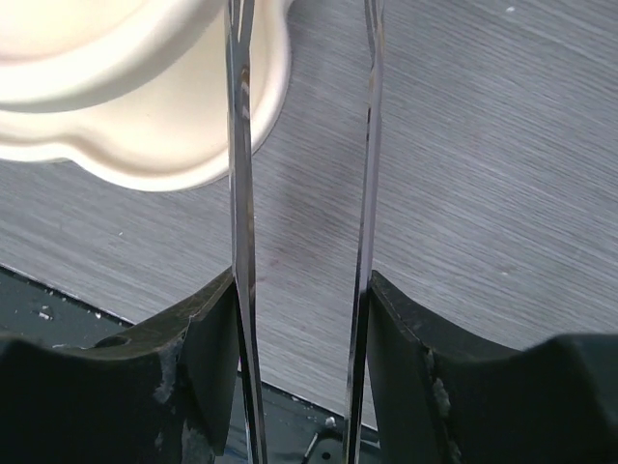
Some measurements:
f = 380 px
Q1. What depth would a depth sensor at the camera report for the cream stand @ (146, 127)? Measure in cm. Digits only.
A1. 24

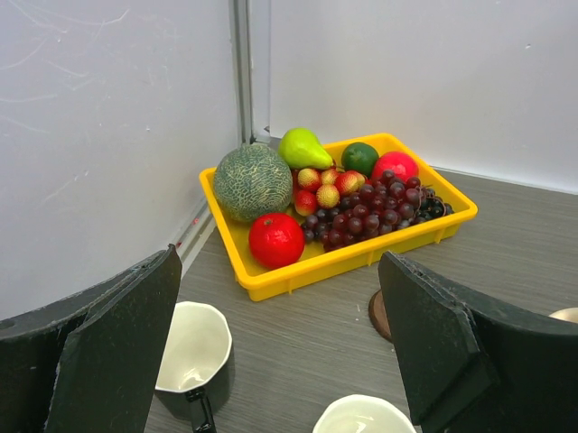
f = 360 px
Q2. What depth would a depth sensor at the camera report for pixel (147, 356)? Measure in cm. Digits only.
A2. 11

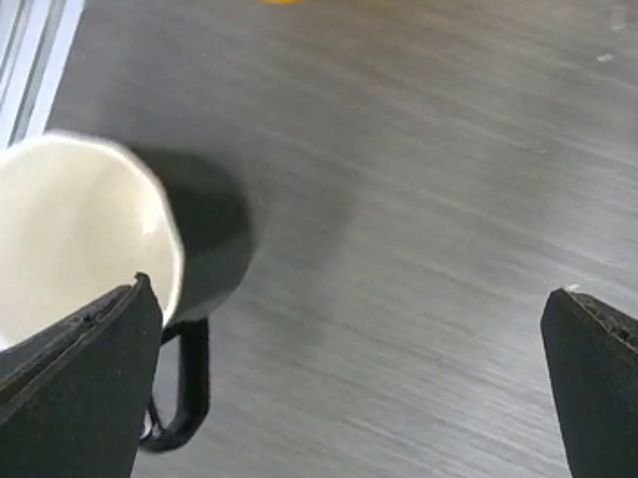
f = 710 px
Q3. What depth would a depth sensor at the camera report for pixel (127, 359)? Measure in cm. Digits only.
A3. 13

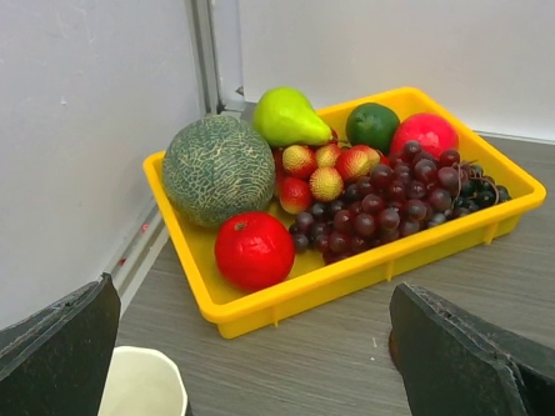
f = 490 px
Q4. What depth would a depth sensor at the camera report for pixel (114, 176)? Measure in cm. Digits only.
A4. 56

